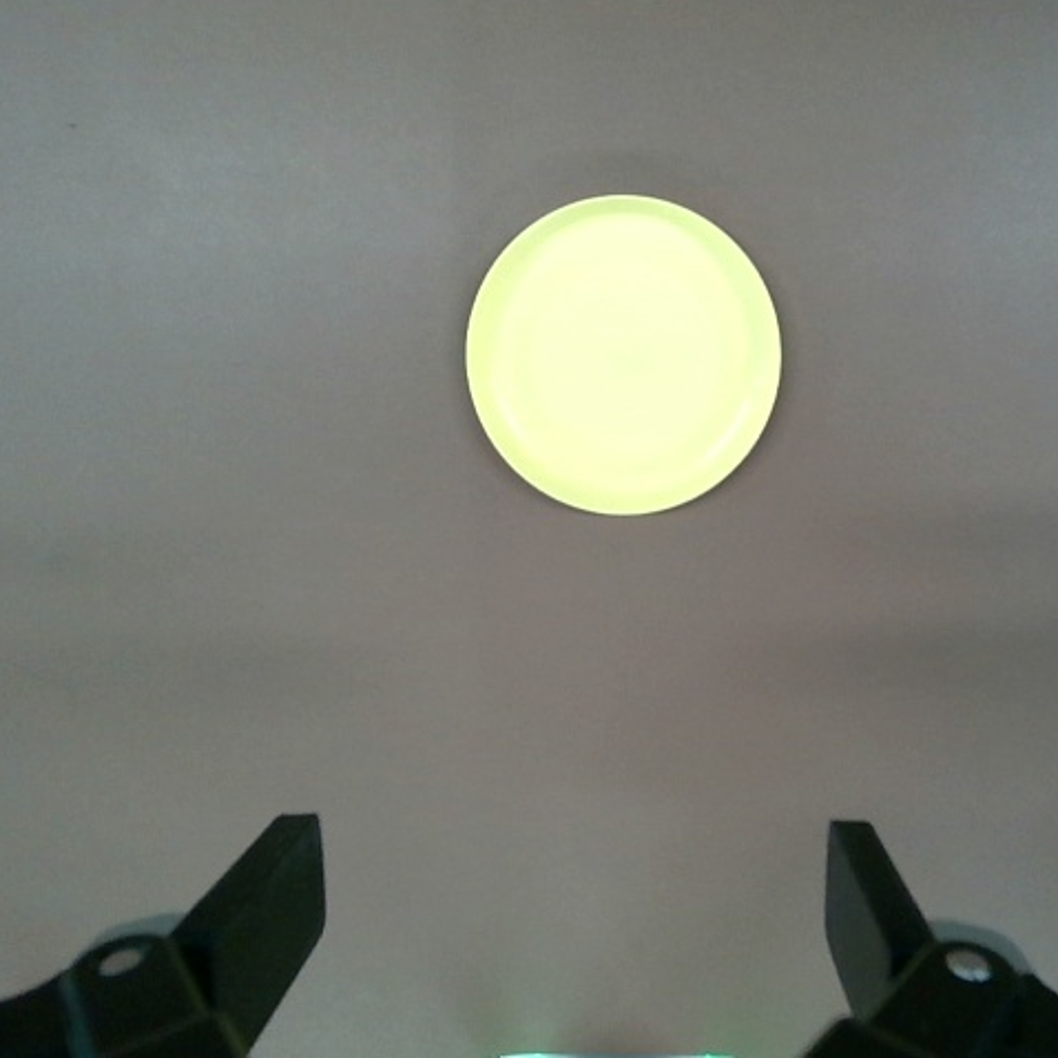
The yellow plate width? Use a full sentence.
The real-world width of the yellow plate is close to 18.7 cm.
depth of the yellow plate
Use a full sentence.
The distance between the camera and the yellow plate comes out to 51.7 cm.
